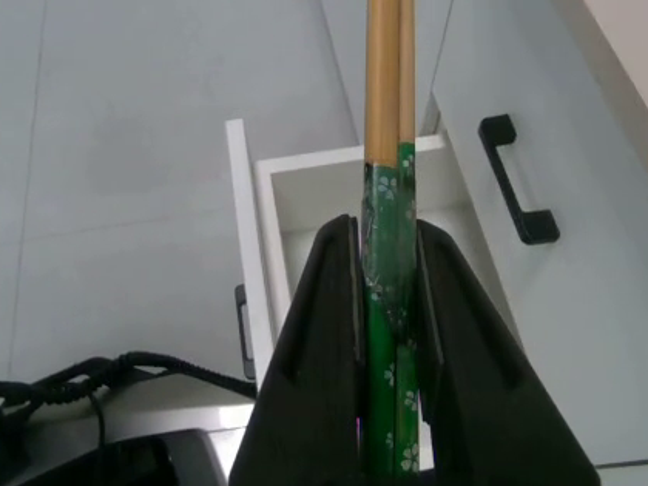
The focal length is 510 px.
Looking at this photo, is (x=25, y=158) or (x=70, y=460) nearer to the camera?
(x=70, y=460)

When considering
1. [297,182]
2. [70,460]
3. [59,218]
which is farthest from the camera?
[59,218]

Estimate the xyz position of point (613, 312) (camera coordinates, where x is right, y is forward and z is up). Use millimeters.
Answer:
(165, 281, -40)

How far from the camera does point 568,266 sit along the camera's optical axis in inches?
12.73

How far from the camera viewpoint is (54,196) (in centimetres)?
116.8

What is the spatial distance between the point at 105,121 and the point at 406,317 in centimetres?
130.5

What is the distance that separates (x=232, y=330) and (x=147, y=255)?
10.11 inches

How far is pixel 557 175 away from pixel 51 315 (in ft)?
3.397

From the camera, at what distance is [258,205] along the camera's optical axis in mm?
502

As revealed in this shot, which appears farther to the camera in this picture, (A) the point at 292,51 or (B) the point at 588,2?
(A) the point at 292,51

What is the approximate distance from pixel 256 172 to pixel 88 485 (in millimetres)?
504

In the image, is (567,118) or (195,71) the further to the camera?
(195,71)

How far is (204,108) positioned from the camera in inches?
48.80

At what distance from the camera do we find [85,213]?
3.754ft

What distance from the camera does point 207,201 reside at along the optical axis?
113.3 cm

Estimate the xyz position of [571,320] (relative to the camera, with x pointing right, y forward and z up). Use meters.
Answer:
(0.164, 0.329, -0.051)

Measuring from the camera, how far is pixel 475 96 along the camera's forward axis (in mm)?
428

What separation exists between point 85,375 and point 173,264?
0.346 metres

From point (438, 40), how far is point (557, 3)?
0.245 m

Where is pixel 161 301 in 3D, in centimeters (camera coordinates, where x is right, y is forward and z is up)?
(-33.2, 104.4, -11.9)

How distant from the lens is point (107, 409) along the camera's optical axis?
72.7 cm

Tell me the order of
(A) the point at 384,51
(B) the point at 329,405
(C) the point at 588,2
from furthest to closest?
(C) the point at 588,2, (A) the point at 384,51, (B) the point at 329,405

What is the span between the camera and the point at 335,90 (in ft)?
4.056
